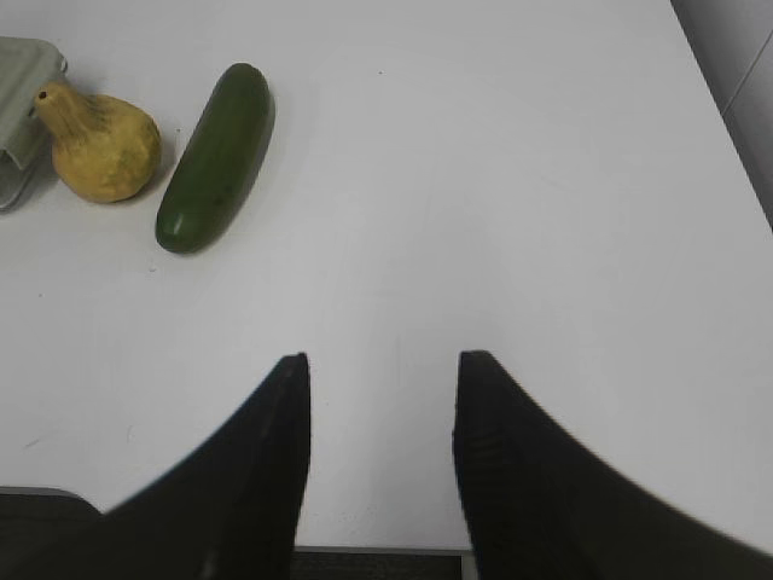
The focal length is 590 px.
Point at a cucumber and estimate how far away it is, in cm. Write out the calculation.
Position in the image: (216, 155)
Endpoints: (186, 147), (255, 180)
Size in pixels = √((255 − 186)² + (180 − 147)²) = 76 px
True size ≈ 5.5 cm
Depth = focal length × true size / size in pixels = 590 × 5.5 / 76 = 42.7 cm
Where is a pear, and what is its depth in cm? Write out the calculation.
Position in the image: (105, 141)
Endpoints: (76, 194), (109, 95)
Size in pixels = √((109 − 76)² + (194 − 95)²) = 104 px
True size ≈ 7.1 cm
Depth = focal length × true size / size in pixels = 590 × 7.1 / 104 = 40.3 cm
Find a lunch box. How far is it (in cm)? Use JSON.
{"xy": [18, 85], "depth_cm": 41.6}
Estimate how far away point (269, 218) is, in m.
0.43
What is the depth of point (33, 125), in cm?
41.5
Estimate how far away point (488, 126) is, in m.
0.49
